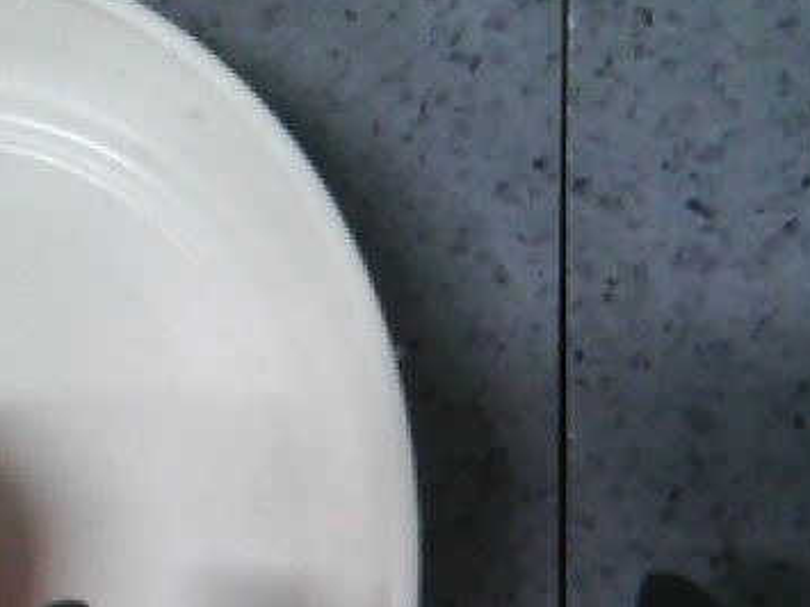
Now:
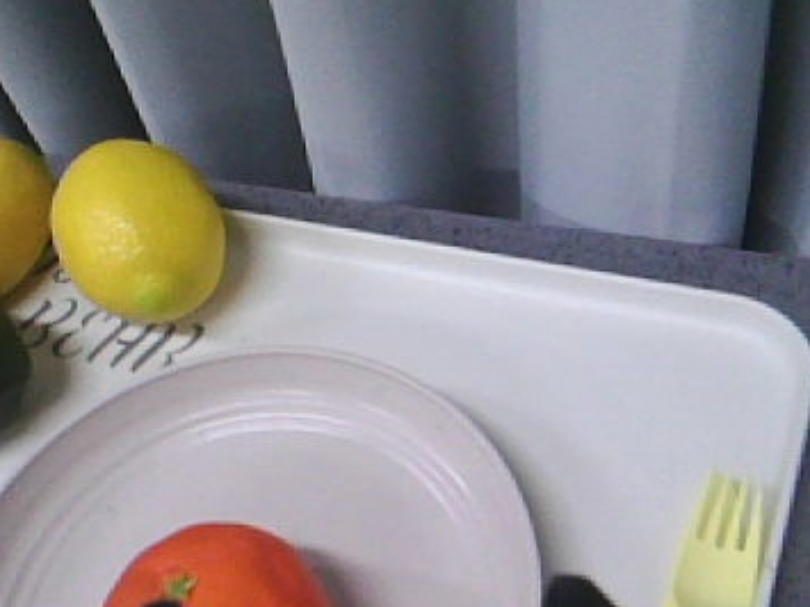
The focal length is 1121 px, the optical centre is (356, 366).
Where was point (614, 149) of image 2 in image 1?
out of view
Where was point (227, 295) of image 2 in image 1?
out of view
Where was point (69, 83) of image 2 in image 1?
out of view
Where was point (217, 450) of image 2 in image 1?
out of view
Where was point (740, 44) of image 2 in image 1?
out of view
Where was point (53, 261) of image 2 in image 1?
out of view
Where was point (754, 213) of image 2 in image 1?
out of view
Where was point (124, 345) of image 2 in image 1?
out of view
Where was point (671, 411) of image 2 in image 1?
out of view
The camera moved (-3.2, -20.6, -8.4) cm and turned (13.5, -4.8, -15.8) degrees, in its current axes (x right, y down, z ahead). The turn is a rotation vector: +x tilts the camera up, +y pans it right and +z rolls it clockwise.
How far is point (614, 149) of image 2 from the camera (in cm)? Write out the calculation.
Match in image 1: out of view, so can't triangulate
Depth: about 42.6 cm
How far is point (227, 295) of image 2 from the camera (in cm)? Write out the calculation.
Match in image 1: out of view, so can't triangulate
Depth: about 46.7 cm
